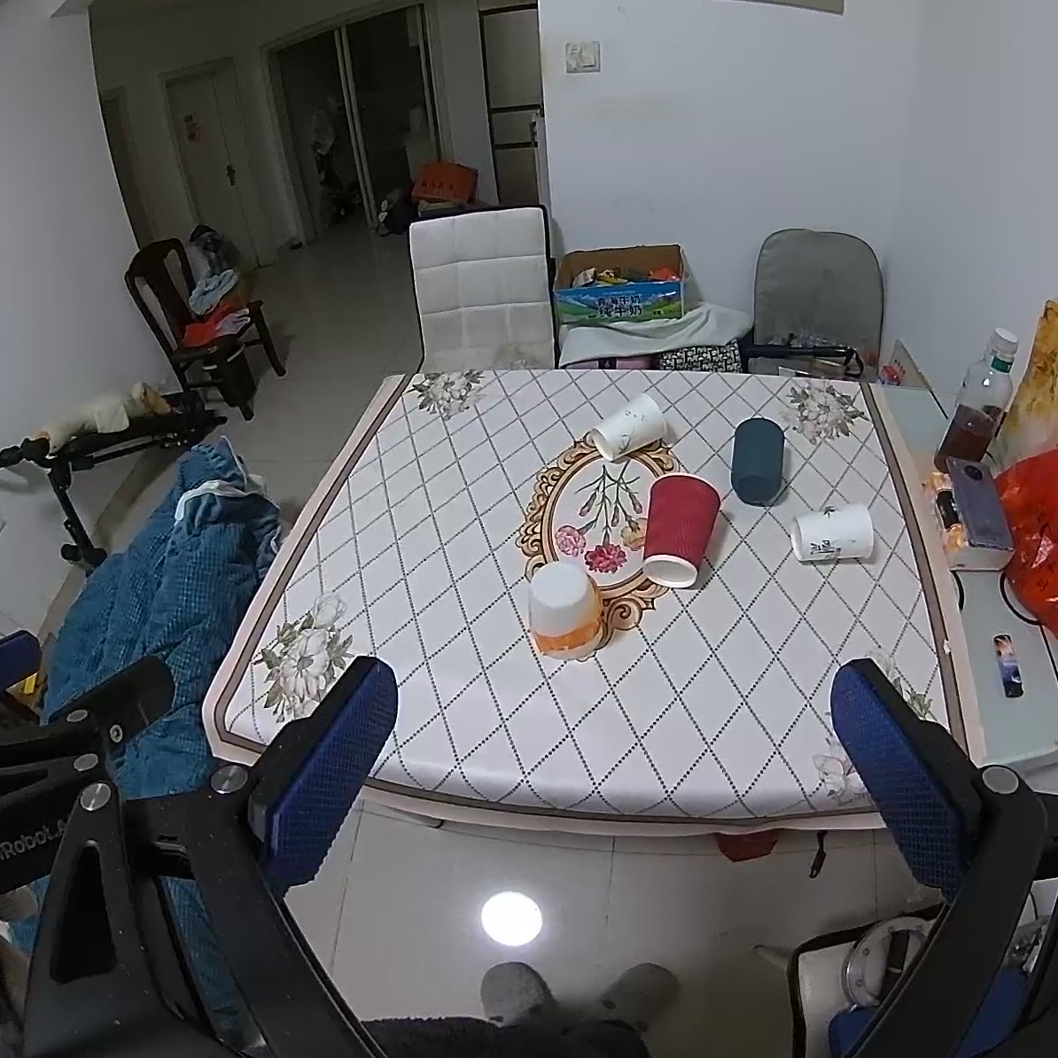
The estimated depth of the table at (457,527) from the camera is 69cm.
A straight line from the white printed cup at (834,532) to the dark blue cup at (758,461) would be 14cm long.
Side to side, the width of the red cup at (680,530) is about 7cm.
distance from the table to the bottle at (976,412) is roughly 71cm
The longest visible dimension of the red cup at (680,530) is 13cm.
